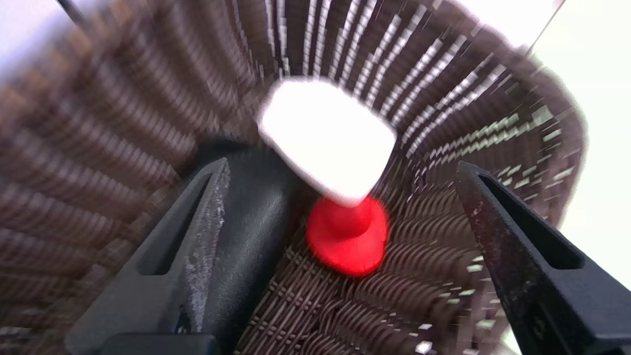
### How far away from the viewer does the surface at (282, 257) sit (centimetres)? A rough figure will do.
That's 21 cm.

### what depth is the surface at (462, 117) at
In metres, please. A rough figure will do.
It's 0.18 m away.

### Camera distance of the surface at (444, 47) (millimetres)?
164 mm from the camera.

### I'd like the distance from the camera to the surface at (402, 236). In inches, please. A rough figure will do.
I'd estimate 8 in.

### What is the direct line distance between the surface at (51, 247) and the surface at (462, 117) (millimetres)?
225 mm or so.

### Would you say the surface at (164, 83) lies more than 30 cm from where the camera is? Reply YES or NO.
NO

